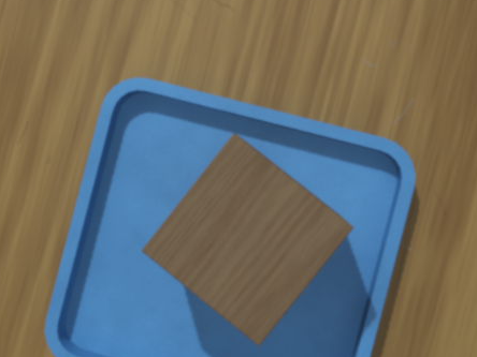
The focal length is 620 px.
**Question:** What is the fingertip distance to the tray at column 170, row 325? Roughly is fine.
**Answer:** About 18 cm.

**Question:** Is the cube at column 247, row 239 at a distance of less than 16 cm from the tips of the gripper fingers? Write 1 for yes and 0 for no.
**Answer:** 1

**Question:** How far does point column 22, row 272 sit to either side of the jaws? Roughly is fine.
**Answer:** Left: 10 cm.

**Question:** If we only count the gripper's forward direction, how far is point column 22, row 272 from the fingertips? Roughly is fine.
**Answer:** About 16 cm.

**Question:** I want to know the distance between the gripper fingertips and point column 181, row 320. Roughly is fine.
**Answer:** About 18 cm.

